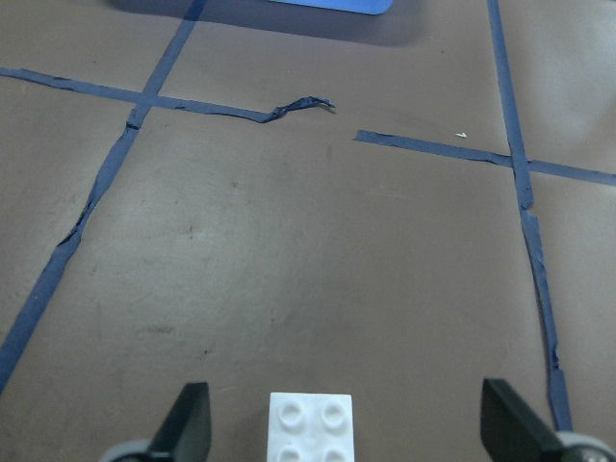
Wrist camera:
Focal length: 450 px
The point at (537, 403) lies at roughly 7.8 inches from the camera.
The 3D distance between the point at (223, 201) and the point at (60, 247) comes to 3.3 inches.
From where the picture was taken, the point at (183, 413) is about 4.9 inches away.
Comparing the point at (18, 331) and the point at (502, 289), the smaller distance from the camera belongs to the point at (18, 331).
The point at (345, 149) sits 10.9 inches from the camera.
